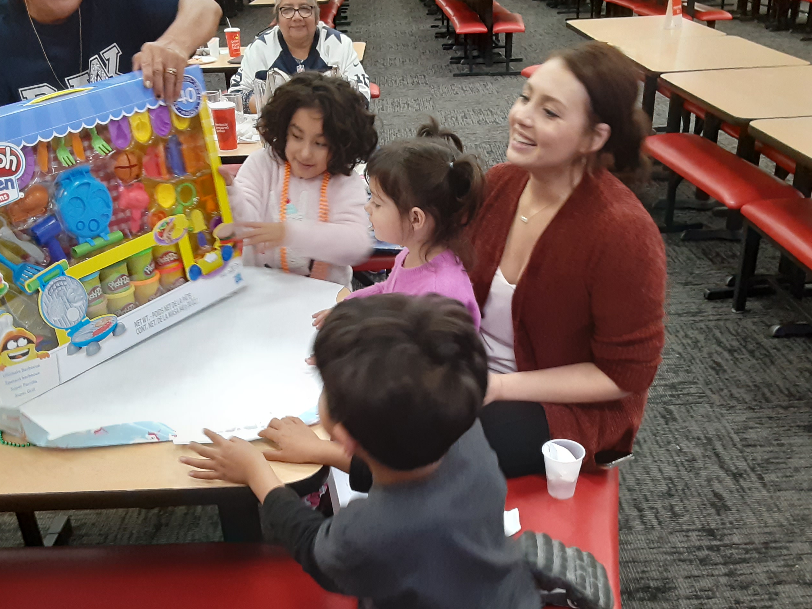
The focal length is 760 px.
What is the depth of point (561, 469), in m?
1.339
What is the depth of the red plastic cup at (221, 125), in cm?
252.9
